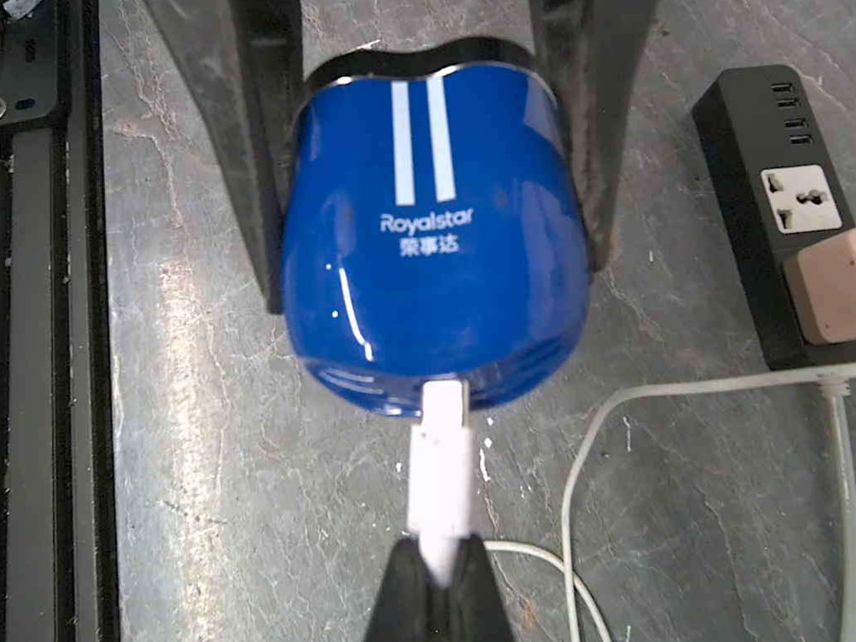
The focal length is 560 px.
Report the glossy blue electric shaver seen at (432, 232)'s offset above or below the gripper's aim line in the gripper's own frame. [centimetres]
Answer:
Up: 5.0 cm.
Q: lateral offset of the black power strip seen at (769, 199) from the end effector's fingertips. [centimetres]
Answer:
Right: 17.2 cm.
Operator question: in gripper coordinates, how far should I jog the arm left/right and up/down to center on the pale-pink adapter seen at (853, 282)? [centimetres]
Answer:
Right: 17.4 cm, down: 3.0 cm.
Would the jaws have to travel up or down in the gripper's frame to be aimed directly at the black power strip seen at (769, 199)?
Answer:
Down.
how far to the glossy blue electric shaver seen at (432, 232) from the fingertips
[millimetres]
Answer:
53 mm.
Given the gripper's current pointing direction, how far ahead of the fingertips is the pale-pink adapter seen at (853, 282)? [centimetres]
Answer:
14.3 cm.
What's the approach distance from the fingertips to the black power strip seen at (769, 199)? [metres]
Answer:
0.209 m.
